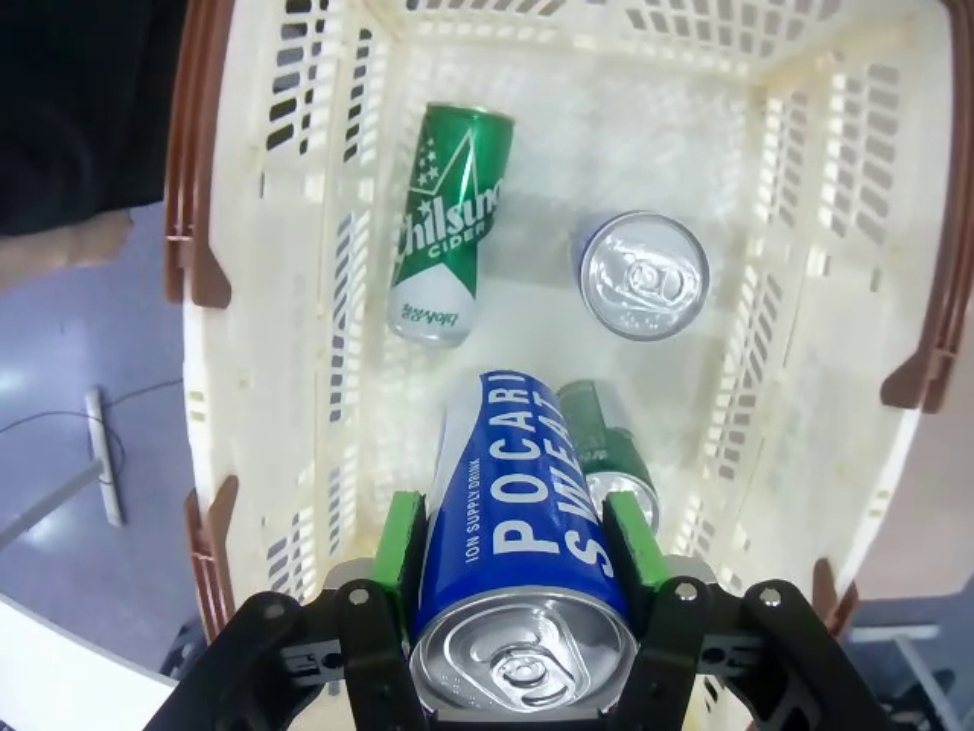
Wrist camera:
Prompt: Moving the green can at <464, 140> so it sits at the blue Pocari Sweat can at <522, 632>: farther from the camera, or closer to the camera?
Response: closer

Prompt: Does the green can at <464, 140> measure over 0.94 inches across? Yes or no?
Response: yes

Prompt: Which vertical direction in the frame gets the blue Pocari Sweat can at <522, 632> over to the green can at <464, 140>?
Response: up

